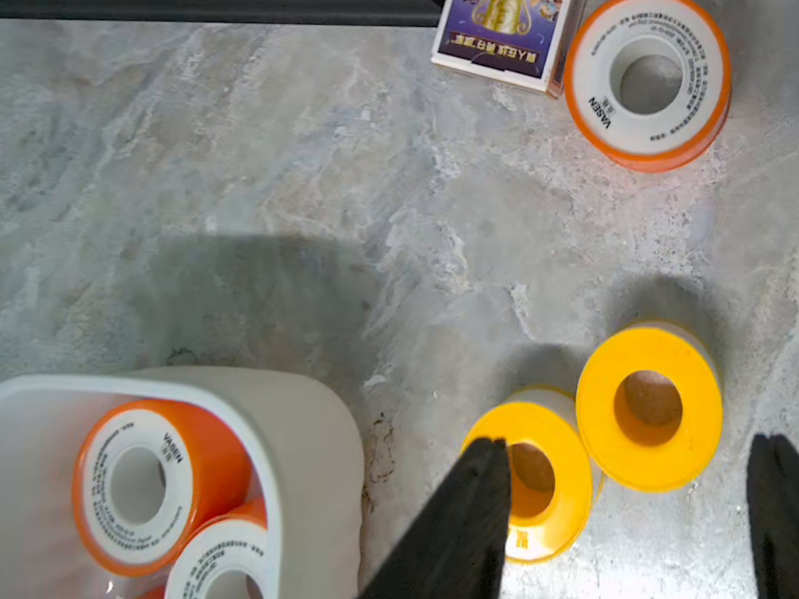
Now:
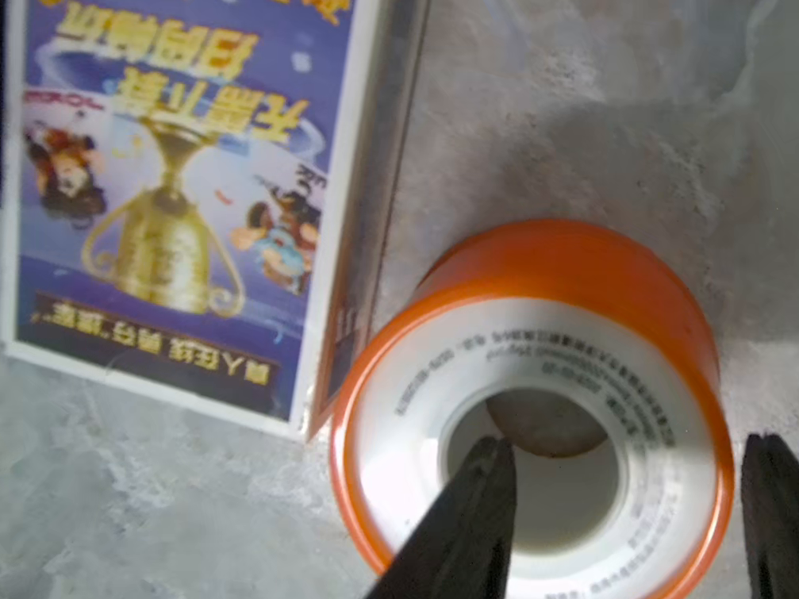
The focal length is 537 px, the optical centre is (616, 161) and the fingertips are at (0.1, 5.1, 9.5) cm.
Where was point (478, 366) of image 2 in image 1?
[625, 30]
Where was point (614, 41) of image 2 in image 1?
out of view
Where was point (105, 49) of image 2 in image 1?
out of view
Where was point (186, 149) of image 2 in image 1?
out of view
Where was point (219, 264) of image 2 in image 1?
[523, 13]
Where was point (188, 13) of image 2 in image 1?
out of view
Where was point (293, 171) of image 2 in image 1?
out of view
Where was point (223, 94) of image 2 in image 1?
out of view
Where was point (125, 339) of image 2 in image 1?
[481, 47]
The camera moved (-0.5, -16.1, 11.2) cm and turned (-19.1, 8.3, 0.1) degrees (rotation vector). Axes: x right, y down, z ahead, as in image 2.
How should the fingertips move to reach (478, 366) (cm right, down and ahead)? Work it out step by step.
Same point in image 1: (625, 30)
Lens distortion: small
With the camera's turn undone = (625, 30) rotated by (19.1, -8.3, -0.1) degrees = (541, -188)
Shift in y = -188 − 366 = -554 px
Pixels from centre = -188 − 161 = -349 px
Depth = (focal length × move down − pixels from centre × move ahead) ÷ shift = (537 × (-16.1) − (-349) × 11.2) ÷ (-554) = (-8645.7 − (-3908.8)) ÷ (-554) = -4736.9 ÷ (-554) = 8.6 cm
Right of the camera ≈ -2.2 cm
Down from the camera ≈ 3.1 cm
From the fingertips = (right, down, depth) − fingertips = (-2.2, 3.1, 8.6) − (0.1, 5.1, 9.5) = (-2.3, -2.0, -0.9) cm
If I closed now, would that point be between the fingertips? no
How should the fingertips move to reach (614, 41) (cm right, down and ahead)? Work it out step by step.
Same point in image 1: out of view, so can't triangulate
Depth ≈ 10.2 cm
Right of the camera ≈ 0.0 cm
Down from the camera ≈ -2.1 cm
From the fingertips = (right, down, depth) − fingertips = (0.0, -2.1, 10.2) − (0.1, 5.1, 9.5) = (-0.1, -7.2, 0.7) cm
If I closed now, would that point be between the fingertips? no
